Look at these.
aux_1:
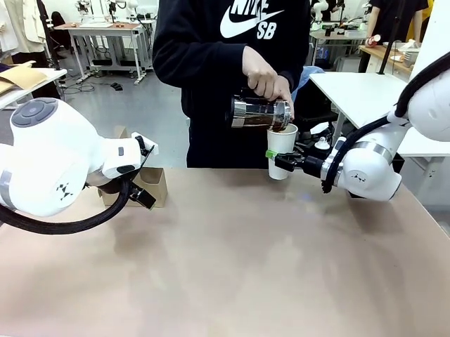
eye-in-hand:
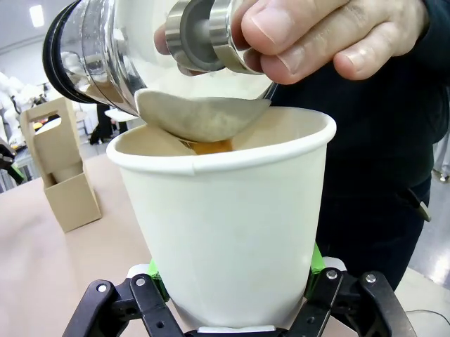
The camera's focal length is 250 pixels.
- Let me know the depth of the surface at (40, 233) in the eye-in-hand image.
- 0.393 m
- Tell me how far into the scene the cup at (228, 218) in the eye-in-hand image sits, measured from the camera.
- 0.065 m
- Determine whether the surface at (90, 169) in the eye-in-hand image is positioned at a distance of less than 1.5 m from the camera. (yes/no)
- Yes
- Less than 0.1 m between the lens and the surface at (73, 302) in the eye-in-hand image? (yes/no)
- No
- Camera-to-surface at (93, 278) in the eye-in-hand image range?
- 0.291 m
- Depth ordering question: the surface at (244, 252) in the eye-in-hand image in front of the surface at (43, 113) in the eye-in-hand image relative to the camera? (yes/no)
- Yes
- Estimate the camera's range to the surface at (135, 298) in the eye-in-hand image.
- 0.086 m
